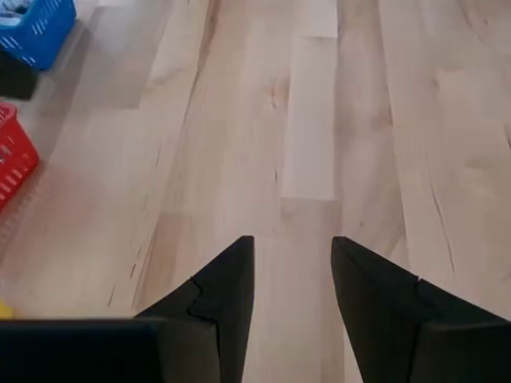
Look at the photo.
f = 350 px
Prompt: Which image half, right or left, should the arm drop a lid in so it is on the other side from the part of the blue basket @ column 32, row 40?
Response: right

Prompt: Where would you grab the blue basket @ column 32, row 40, its left or right side, to pull it in toward the middle of the image?
Response: right

